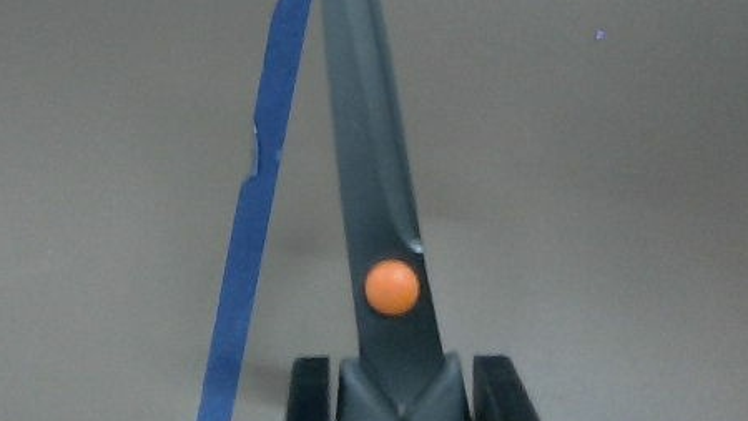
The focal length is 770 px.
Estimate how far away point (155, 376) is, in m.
0.227
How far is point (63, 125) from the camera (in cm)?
21.9
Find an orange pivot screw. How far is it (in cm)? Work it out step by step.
Position in the image: (391, 285)
Edge pixels: (364, 287), (419, 287)
Size in the image = 419 − 364 = 55 px
Actual size ≈ 1.0 cm
Distance from the camera = focal length × actual size ÷ size in the image = 770 × 1.0 ÷ 55 = 14.0 cm
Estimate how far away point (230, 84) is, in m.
0.217
